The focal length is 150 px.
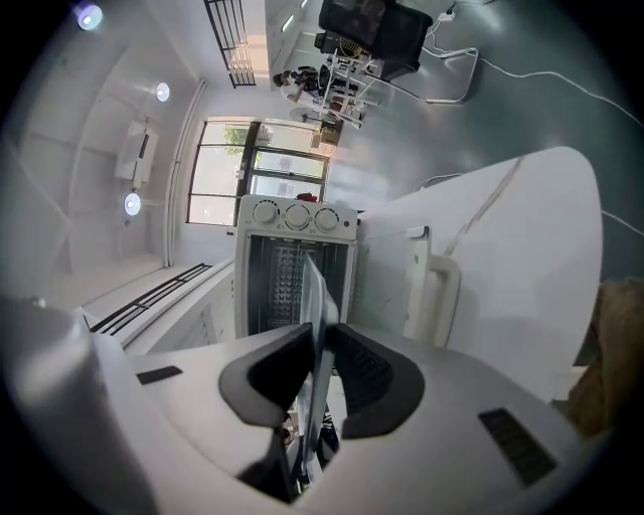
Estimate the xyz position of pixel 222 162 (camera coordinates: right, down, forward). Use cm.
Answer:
(-313.8, -275.4, 376.9)

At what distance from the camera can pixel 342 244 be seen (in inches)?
14.02

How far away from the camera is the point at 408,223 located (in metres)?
0.21

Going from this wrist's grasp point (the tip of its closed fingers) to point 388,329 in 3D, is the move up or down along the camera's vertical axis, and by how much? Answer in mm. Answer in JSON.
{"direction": "down", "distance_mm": 74}

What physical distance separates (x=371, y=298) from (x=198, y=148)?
6.19 m

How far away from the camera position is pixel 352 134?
2.76 m

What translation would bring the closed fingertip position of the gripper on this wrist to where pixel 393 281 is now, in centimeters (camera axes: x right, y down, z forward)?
(11.7, -0.6, 12.3)

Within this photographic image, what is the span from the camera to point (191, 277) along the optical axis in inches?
122.10

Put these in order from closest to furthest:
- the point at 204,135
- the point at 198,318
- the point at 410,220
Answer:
1. the point at 410,220
2. the point at 198,318
3. the point at 204,135

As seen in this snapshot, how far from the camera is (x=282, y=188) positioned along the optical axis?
4.32m

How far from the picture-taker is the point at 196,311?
1949 millimetres

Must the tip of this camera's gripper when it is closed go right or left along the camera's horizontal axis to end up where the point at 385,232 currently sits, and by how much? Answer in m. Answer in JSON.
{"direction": "right", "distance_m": 0.117}

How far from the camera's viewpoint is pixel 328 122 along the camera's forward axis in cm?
339.3

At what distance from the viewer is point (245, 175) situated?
13.104 ft

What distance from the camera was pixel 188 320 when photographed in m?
1.71

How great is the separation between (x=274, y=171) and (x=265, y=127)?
1549 mm

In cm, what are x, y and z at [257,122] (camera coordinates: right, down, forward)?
(-214.6, -410.3, 370.7)

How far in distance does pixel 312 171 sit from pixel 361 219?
4750mm

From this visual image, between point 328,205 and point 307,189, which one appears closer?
point 328,205

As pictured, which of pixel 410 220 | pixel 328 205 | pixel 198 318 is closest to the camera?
pixel 410 220

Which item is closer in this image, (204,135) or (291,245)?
(291,245)

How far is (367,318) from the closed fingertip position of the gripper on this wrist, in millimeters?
220

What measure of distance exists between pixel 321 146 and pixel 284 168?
1298 millimetres

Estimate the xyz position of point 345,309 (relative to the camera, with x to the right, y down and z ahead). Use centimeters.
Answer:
(4.7, 13.2, 33.8)

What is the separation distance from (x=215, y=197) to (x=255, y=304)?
16.749 feet

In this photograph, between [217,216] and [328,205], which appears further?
[217,216]

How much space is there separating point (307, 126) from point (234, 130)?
230.9cm
